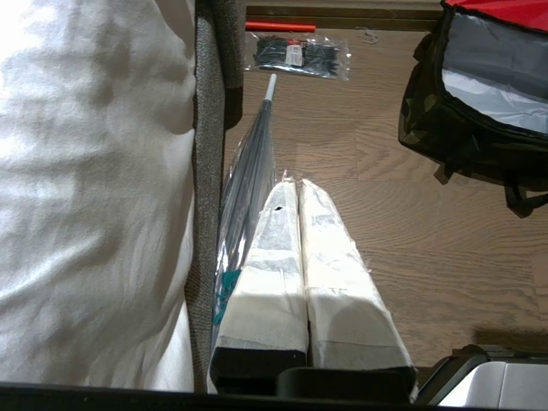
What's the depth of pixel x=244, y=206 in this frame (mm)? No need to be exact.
676 mm

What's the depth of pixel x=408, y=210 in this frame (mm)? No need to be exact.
728 mm

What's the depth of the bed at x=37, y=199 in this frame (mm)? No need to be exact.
149 mm

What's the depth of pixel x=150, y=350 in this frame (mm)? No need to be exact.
273 mm

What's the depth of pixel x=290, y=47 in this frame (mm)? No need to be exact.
834 mm

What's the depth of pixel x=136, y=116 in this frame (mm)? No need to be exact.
234 mm

